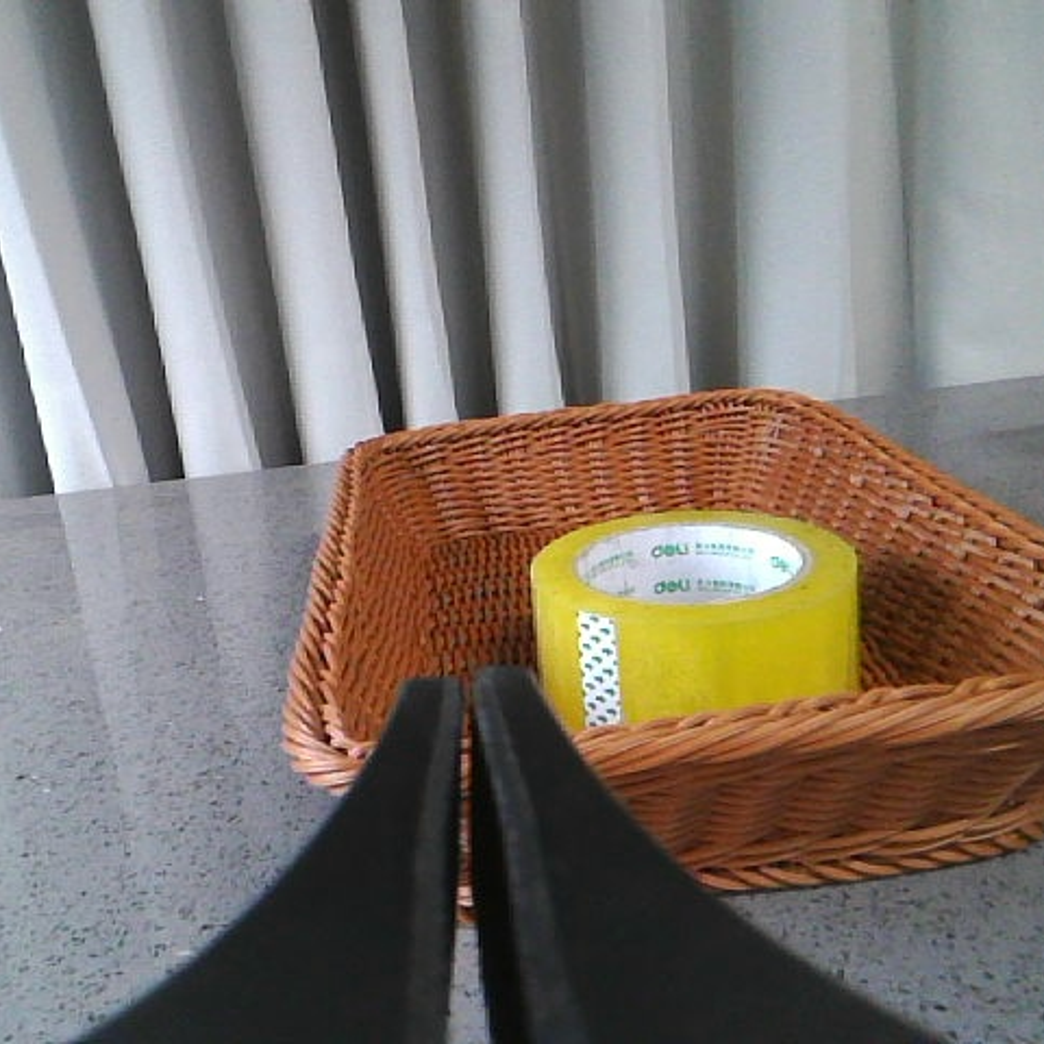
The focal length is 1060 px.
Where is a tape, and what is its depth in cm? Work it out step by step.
Location: (670, 614)
Edges: (536, 629), (856, 594)
Apparent size = sqrt((856 - 536)^2 + (629 - 594)^2) = 322 px
Real size ≈ 10.2 cm
Distance = focal length * real size / apparent size = 1060 * 10.2 / 322 = 33.6 cm
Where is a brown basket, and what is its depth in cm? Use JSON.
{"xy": [1014, 651], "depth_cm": 33.5}
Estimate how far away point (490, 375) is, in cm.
80.8
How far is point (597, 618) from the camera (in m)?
0.330
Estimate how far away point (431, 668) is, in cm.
41.8
